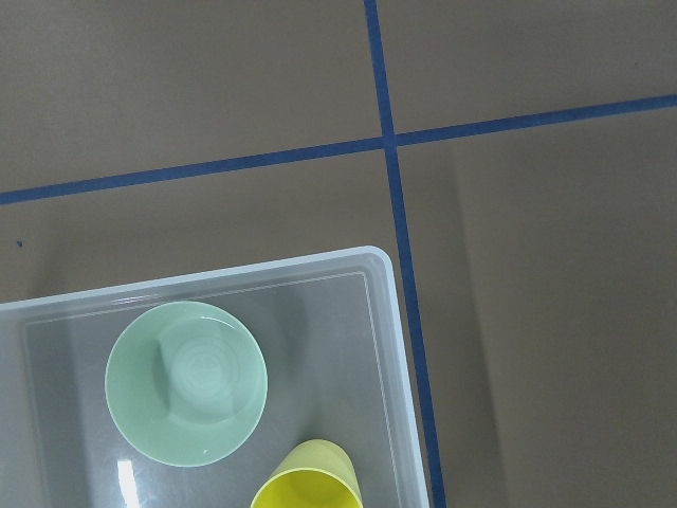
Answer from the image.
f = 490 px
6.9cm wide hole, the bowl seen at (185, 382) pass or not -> no
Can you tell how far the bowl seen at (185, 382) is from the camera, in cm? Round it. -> 40cm
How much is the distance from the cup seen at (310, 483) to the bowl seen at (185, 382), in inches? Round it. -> 5in
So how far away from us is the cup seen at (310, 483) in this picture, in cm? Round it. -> 38cm
